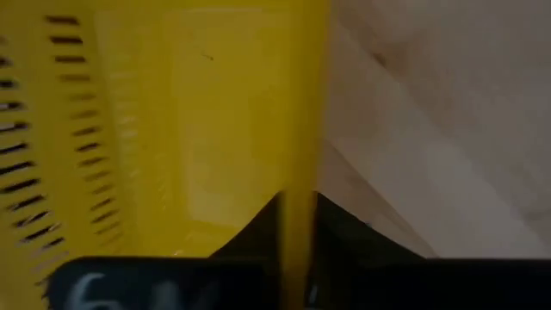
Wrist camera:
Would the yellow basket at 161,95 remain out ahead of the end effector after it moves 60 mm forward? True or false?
true

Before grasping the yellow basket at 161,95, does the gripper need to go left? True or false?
true

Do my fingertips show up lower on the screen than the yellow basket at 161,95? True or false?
true

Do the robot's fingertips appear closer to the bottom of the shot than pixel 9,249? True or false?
false

